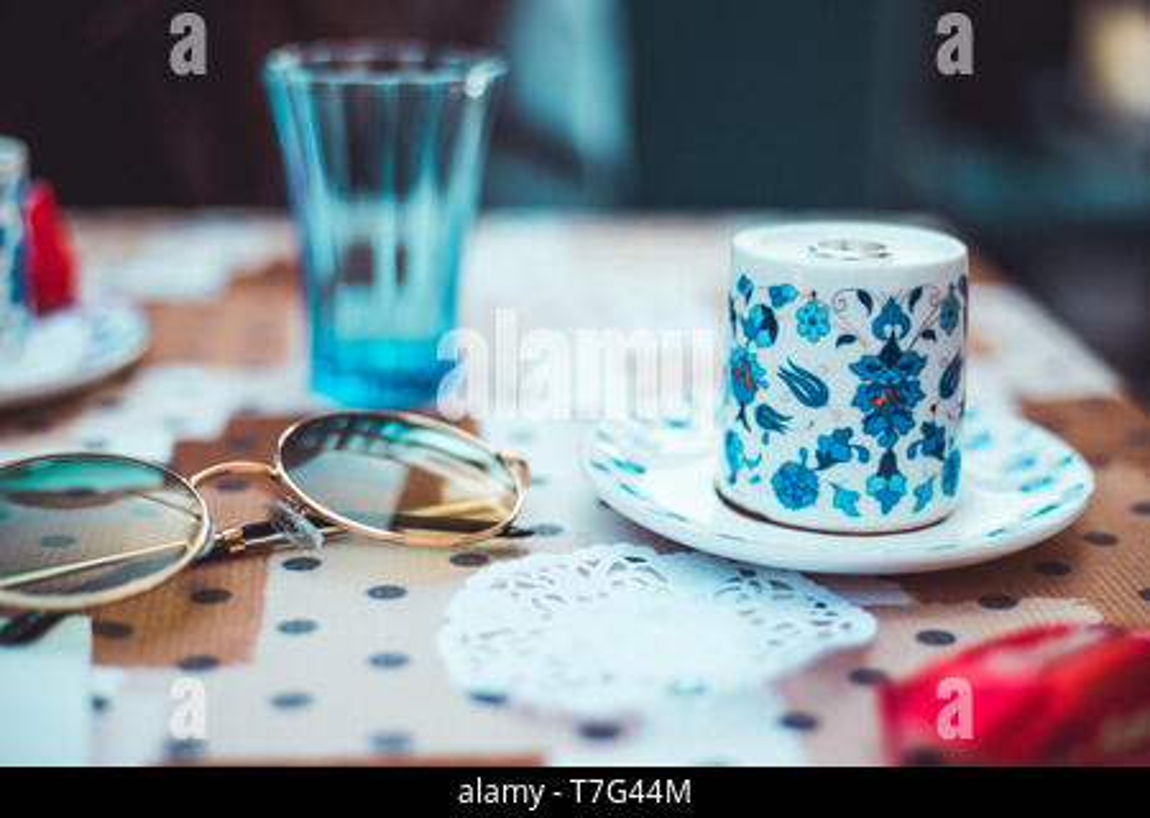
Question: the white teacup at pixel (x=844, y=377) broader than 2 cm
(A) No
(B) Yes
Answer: (B) Yes

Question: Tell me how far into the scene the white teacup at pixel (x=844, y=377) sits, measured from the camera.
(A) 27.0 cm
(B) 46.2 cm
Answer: (B) 46.2 cm

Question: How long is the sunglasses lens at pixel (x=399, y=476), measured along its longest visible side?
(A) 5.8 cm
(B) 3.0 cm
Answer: (A) 5.8 cm

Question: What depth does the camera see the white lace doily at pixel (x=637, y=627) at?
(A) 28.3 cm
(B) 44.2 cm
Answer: (B) 44.2 cm

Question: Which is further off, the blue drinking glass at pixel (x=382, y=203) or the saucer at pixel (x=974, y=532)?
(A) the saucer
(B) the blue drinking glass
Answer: (B) the blue drinking glass

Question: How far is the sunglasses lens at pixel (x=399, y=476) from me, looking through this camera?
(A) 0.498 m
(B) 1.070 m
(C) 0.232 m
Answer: (A) 0.498 m

